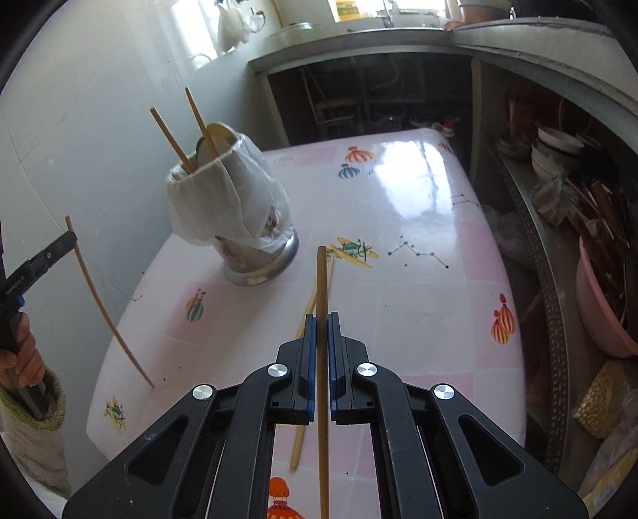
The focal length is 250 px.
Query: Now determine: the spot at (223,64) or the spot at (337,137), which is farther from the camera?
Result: spot at (337,137)
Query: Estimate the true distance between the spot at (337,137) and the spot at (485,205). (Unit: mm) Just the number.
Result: 1135
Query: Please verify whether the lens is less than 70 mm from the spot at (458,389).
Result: nope
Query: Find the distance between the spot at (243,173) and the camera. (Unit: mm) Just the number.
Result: 220
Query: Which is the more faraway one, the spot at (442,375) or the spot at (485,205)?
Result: spot at (485,205)
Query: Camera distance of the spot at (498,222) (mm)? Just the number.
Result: 798
